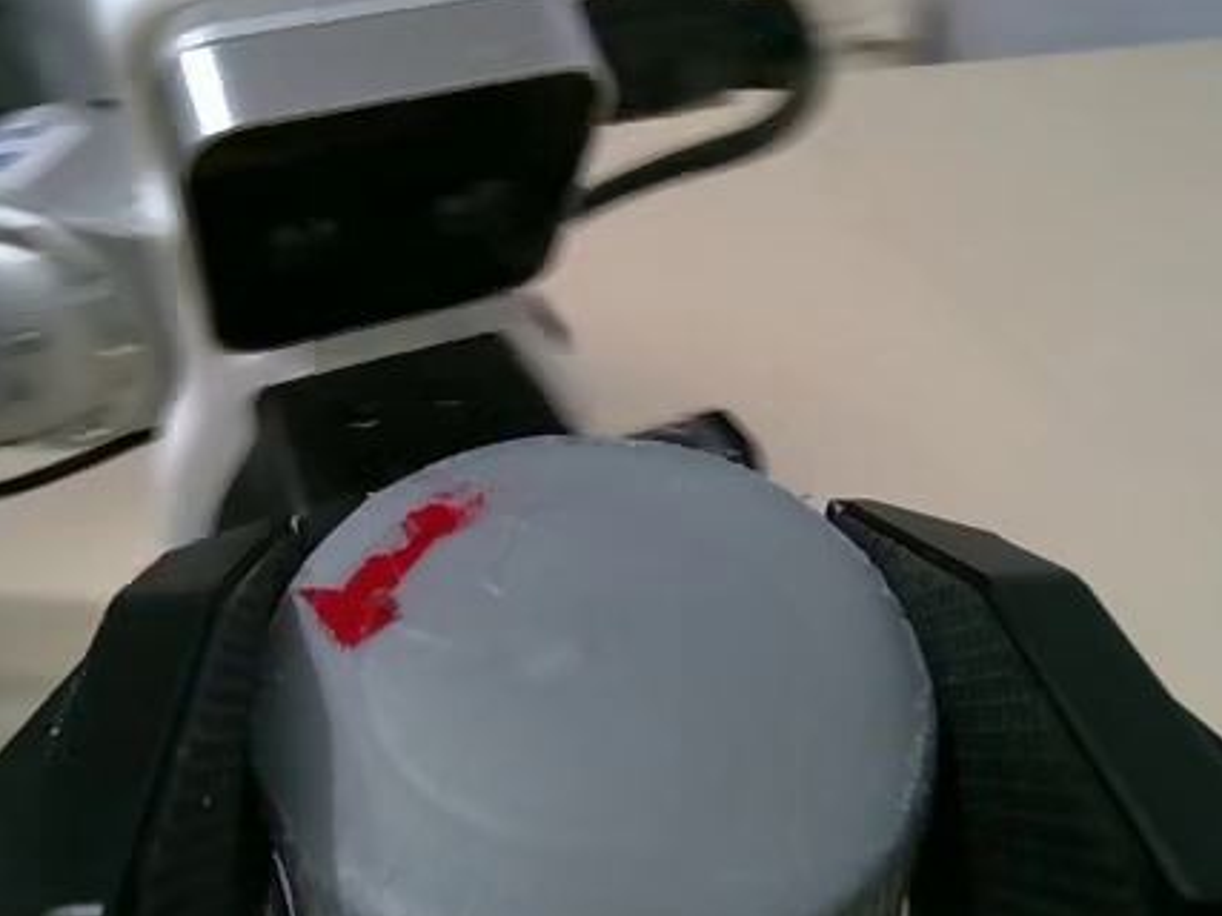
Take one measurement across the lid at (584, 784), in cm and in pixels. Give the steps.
Physical size ≈ 4.2 cm
Edges: (264, 784), (928, 784)
Size in the image = 928 - 264 = 664 px
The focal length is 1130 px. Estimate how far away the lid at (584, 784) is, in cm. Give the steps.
Distance = focal length * physical size / size in the image = 1130 * 4.2 / 664 = 7.1 cm
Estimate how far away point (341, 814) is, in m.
0.070
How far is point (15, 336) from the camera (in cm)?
19.9
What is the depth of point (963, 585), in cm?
7.7
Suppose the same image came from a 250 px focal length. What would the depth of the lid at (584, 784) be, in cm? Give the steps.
Distance = focal length * physical size / size in the image = 250 * 4.2 / 664 = 1.6 cm
